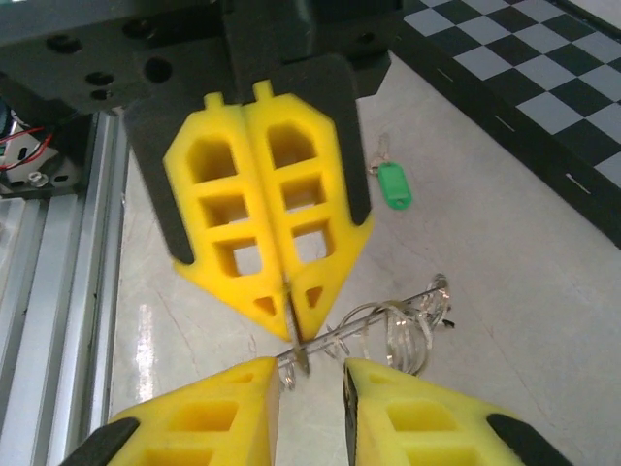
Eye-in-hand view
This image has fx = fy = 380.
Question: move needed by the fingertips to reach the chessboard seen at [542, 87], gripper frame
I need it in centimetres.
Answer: 20.9 right, then 4.1 up, then 29.4 forward

